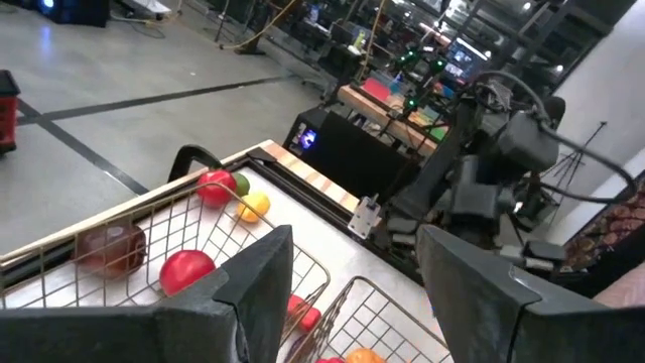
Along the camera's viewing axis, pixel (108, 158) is 70 inches out.
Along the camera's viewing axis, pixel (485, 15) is 167 inches out.
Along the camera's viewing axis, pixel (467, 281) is 3 inches out.
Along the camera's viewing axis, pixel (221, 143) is 99 inches out.
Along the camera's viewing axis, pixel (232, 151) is 99 inches out.
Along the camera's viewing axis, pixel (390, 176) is 76 inches out.
